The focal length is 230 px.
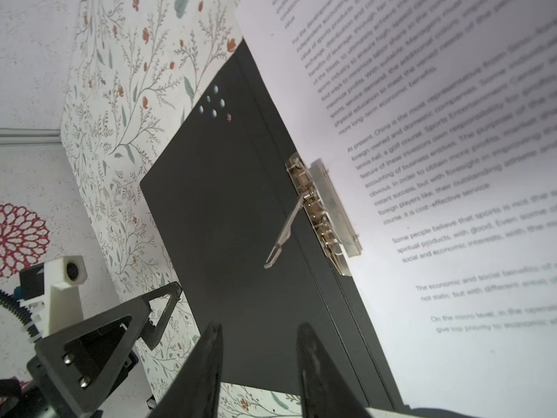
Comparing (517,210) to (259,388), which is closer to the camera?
(517,210)

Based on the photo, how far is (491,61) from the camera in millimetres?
119

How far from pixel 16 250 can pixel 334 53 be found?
0.776m

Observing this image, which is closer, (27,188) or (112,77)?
(112,77)

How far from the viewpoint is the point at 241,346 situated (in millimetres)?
294

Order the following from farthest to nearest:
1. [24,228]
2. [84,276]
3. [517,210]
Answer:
[24,228]
[84,276]
[517,210]

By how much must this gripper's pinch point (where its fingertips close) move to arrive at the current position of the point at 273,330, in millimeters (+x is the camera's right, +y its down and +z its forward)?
(3, 73, 157)

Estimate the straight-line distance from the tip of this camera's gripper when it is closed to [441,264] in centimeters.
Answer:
12.1

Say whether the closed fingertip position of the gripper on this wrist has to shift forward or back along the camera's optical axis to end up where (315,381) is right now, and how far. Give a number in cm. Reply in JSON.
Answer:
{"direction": "back", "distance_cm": 2.7}

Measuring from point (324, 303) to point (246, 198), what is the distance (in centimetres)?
11.5

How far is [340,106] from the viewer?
0.527 ft

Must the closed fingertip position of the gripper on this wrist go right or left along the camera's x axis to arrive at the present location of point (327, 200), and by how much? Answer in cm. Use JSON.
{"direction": "right", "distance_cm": 4.4}

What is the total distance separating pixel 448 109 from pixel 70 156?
2.537 feet

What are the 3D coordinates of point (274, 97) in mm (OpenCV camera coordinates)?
(-4, -84, 186)

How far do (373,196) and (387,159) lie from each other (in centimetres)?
2.4

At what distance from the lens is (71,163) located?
568mm

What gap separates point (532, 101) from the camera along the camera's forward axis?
115mm

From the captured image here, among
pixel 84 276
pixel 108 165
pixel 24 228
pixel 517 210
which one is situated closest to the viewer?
pixel 517 210

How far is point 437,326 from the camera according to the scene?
159 millimetres

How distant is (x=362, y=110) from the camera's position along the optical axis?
15.4 centimetres

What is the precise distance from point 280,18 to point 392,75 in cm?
9.2

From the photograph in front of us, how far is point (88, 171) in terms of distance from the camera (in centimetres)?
50.6

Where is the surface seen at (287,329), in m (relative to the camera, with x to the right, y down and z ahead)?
(0.007, 0.114, 0.241)

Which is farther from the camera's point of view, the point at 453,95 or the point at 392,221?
the point at 392,221

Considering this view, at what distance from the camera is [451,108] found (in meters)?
0.131

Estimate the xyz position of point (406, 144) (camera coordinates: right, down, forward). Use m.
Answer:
(0.075, -0.036, 0.145)

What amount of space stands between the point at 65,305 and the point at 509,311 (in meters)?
0.358
